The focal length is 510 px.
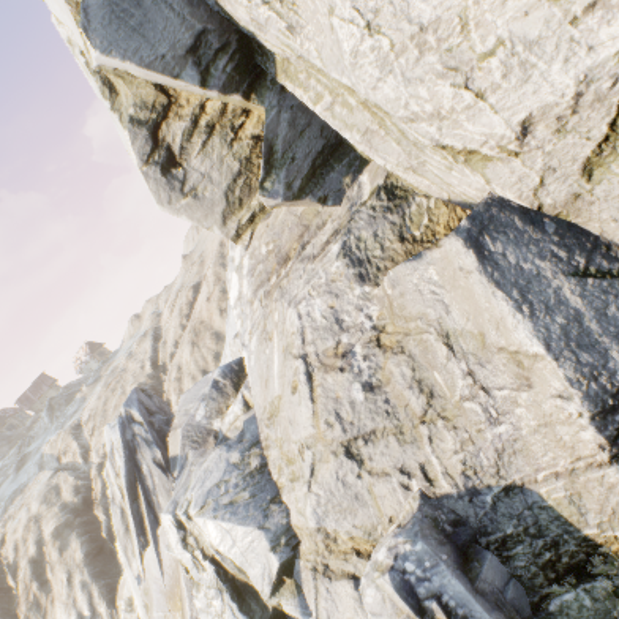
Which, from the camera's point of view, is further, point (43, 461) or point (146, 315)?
point (146, 315)

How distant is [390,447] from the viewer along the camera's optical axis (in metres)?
9.65

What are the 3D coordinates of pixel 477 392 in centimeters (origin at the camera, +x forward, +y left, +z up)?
(830, -288, -142)

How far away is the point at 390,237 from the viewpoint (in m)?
10.1

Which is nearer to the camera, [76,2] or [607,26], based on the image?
[607,26]

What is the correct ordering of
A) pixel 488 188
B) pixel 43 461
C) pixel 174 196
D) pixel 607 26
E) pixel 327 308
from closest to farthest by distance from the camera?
pixel 607 26 → pixel 488 188 → pixel 327 308 → pixel 174 196 → pixel 43 461

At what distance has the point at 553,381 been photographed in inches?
278

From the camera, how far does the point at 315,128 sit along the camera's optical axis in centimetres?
1123

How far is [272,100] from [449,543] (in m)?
9.26

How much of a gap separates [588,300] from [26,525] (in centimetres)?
3987

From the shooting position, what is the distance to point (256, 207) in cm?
1420

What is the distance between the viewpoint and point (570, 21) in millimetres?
5362

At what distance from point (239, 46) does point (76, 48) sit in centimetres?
773

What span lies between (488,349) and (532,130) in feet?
10.7

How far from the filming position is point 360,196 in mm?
10893

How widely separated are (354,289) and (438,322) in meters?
2.37

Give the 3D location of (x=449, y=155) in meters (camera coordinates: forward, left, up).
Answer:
(8.14, -2.25, 2.41)

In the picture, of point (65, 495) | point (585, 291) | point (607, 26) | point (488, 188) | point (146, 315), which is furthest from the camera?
point (146, 315)

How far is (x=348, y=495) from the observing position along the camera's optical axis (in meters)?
10.3

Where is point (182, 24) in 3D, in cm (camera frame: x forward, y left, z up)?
(1015, 230, 523)

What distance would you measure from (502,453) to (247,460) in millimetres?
7902

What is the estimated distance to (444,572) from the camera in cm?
754

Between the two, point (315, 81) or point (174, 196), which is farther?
point (174, 196)
